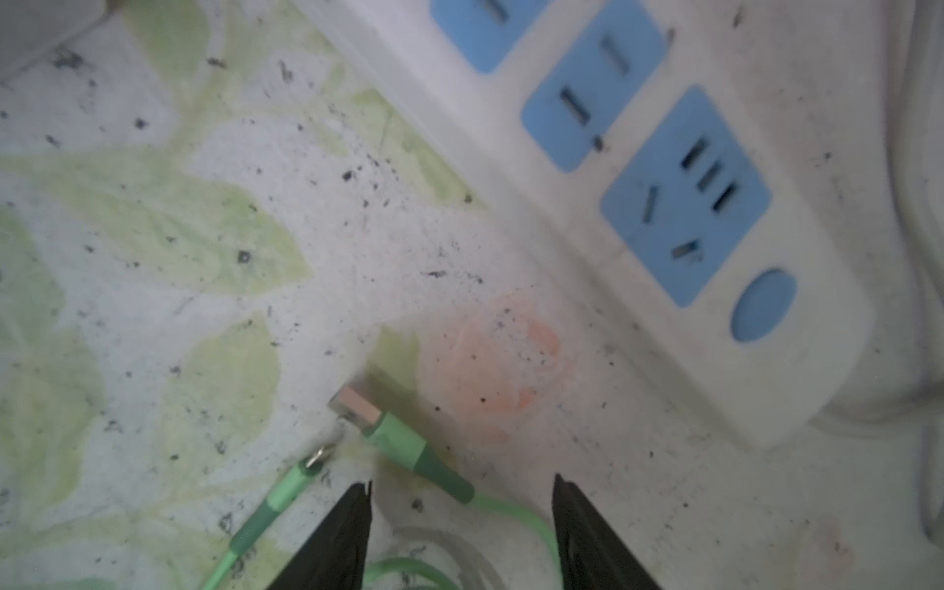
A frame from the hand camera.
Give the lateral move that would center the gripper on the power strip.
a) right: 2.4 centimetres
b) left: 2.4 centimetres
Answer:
a
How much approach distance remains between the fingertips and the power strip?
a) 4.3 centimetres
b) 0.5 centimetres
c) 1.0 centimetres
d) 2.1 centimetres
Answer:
d
